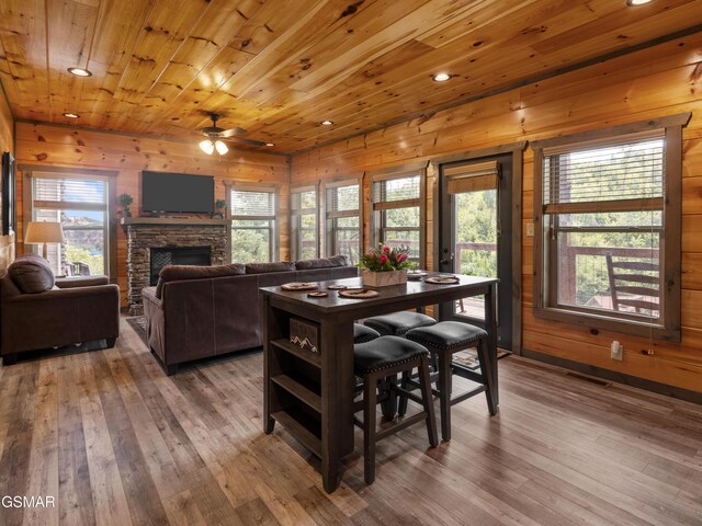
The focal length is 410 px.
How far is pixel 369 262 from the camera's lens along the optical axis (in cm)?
267

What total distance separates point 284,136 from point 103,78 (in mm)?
2746

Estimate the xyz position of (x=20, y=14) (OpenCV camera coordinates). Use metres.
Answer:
(-2.24, -1.69, 2.75)

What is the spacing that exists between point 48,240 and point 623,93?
20.0 feet

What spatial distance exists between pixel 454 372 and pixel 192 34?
10.3ft

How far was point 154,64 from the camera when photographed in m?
3.54

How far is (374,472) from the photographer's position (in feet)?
6.93

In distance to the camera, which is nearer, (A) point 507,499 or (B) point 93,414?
(A) point 507,499

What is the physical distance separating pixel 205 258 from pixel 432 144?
4.08 m

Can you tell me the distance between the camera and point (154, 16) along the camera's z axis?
275 cm

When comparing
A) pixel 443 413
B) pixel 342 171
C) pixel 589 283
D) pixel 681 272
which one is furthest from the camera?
pixel 342 171

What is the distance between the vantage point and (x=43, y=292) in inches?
155

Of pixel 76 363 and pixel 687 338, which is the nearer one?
pixel 687 338

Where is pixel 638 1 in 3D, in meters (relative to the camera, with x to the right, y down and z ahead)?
(1.82, -1.66, 2.57)

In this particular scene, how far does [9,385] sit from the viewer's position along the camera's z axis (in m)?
3.32

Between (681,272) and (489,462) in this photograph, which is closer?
(489,462)

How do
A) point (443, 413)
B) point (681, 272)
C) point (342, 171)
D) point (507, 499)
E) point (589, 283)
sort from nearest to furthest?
point (507, 499) < point (443, 413) < point (681, 272) < point (589, 283) < point (342, 171)

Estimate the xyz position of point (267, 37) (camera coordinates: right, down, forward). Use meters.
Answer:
(-0.63, -1.69, 3.05)

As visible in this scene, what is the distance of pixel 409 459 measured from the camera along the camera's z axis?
2283 millimetres

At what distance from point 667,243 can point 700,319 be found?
59 cm

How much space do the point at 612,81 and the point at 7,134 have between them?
20.5 ft

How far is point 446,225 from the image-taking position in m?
4.81

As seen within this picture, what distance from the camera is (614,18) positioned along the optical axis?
9.14 ft
